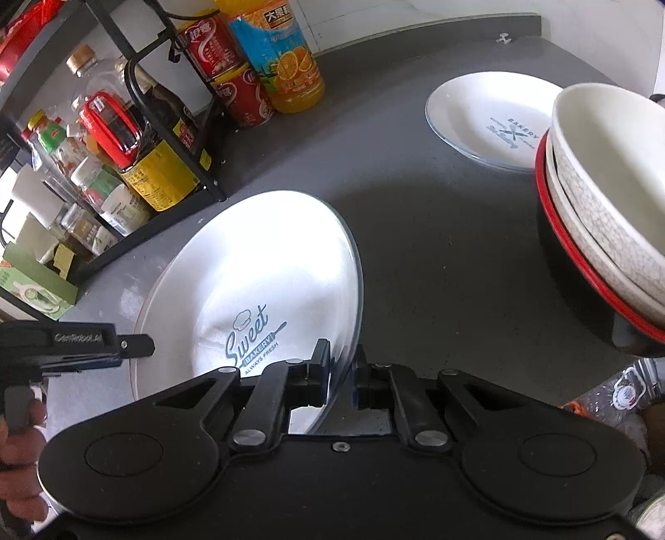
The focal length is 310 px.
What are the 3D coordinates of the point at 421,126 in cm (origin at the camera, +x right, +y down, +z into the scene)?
(8.8, -16.2, 30.0)

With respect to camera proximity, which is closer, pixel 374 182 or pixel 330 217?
pixel 330 217

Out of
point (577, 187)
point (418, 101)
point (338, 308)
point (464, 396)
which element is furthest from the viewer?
point (418, 101)

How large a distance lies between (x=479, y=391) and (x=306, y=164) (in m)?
0.30

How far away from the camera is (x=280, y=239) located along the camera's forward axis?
0.693 ft

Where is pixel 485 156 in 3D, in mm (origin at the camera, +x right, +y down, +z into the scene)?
(134, -110, 249)

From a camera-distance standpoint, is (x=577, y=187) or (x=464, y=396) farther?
(x=577, y=187)

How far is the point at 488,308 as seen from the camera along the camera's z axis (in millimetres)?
198

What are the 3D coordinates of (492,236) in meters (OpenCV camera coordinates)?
(0.119, -0.030, 0.220)

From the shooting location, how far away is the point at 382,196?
27.0 centimetres

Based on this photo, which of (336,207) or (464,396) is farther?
(336,207)

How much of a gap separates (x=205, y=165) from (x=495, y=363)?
362 mm

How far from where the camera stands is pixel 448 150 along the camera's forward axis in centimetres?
27.4

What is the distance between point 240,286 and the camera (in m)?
0.22

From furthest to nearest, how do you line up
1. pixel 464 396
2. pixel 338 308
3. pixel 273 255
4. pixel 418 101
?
pixel 418 101 > pixel 273 255 > pixel 338 308 > pixel 464 396

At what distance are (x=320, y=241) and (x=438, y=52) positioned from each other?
41.3 centimetres

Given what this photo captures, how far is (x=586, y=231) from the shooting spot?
9.6 cm

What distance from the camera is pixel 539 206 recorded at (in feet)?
0.72

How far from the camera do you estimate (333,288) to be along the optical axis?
0.18 metres

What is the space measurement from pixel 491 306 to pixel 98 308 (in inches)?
18.87

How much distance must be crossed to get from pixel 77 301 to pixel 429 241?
21.01 inches

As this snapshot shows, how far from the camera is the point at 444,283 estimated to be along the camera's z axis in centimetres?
21.7

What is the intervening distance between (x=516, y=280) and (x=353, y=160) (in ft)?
0.65
